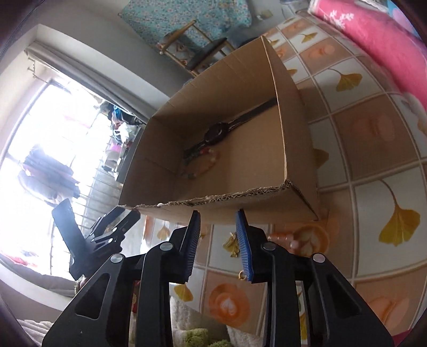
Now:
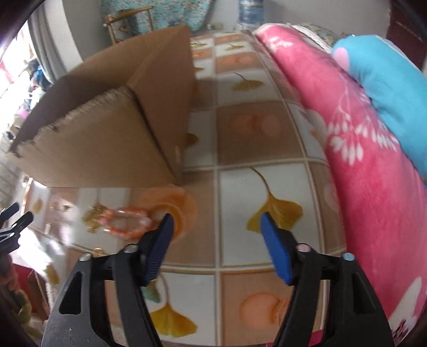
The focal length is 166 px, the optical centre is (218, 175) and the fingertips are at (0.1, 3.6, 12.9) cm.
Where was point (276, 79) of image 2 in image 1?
[368, 65]
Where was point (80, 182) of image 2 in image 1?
[215, 221]
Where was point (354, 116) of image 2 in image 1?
out of view
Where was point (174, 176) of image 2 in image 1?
[314, 213]
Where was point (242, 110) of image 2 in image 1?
[356, 113]
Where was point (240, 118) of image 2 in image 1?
[358, 124]
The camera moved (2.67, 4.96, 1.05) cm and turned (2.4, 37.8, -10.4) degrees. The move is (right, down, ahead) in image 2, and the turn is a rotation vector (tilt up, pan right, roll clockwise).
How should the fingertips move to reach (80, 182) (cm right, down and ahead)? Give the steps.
In image 1: (215, 221)
Lens distortion: large, but it mostly cancels out here
Without the rotation = (215, 221) rotated by (-2.4, -37.8, 10.4) degrees = (70, 230)
Disparity in y = 230 − 182 = 48 px
Pixels from centre = 230 − 175 = 55 px
Depth = (focal length × move down − pixels from centre × move ahead) / disparity = (166 × 4.96 − 55 × 1.05) / 48 = (823.36 − 57.75) / 48 = 765.61 / 48 = 16.0 cm
Right of the camera ≈ -17.9 cm
Down from the camera ≈ 0.9 cm
Offset = (right, down, depth) − fingertips = (-17.9, 0.9, 16.0) − (0.1, 3.6, 12.9) = (-18.0, -2.7, 3.1) cm
If I closed now, would that point be between the fingertips? no
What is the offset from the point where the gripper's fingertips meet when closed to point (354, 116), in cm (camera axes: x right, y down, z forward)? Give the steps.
In image 1: out of view, so can't triangulate
Depth ≈ 18.6 cm
Right of the camera ≈ 22.0 cm
Down from the camera ≈ -9.5 cm
Offset = (right, down, depth) − fingertips = (22.0, -9.5, 18.6) − (0.1, 3.6, 12.9) = (21.9, -13.1, 5.7) cm
If I closed now, would that point be between the fingertips? no
